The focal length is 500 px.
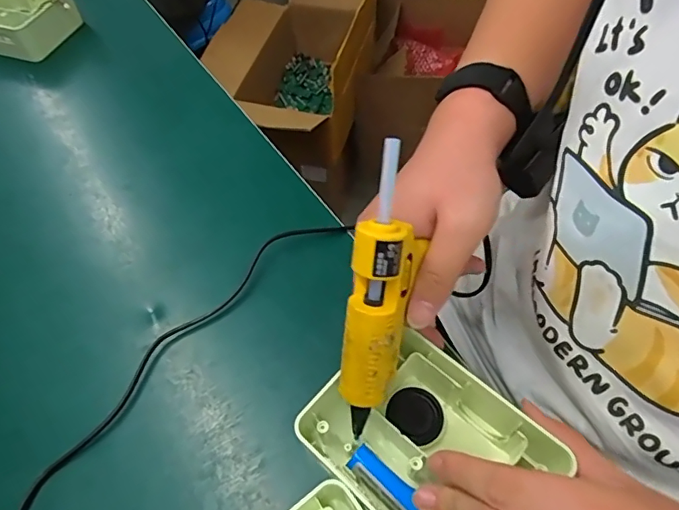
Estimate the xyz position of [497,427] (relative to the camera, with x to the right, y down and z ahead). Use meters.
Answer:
(0.105, 0.114, 0.340)

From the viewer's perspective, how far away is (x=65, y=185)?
49.3cm

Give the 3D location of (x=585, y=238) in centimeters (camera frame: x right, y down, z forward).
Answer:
(14.3, -1.0, 29.4)

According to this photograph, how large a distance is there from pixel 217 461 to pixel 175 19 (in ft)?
3.531

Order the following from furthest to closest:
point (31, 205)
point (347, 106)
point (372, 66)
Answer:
point (372, 66) → point (347, 106) → point (31, 205)

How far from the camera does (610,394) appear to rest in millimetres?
324

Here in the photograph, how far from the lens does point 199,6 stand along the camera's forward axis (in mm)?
1144

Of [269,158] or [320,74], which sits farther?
[320,74]

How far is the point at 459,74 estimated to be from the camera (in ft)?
1.173

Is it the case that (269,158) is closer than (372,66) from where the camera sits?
Yes

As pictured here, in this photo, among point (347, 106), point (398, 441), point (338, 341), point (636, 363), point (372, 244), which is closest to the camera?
point (372, 244)

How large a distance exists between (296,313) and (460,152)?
0.183 m

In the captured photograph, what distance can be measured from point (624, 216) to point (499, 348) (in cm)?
18.1

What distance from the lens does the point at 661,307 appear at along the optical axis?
0.920ft

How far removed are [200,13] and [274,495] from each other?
44.98 inches

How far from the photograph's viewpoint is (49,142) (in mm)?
534

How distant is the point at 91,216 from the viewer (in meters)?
0.475

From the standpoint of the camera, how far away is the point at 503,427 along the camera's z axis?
339mm

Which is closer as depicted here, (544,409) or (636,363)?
(636,363)

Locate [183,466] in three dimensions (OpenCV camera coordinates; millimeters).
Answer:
(-109, 146, 347)

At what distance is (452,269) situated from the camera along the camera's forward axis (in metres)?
0.305

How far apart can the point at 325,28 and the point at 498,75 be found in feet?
3.373

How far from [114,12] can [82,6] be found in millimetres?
42
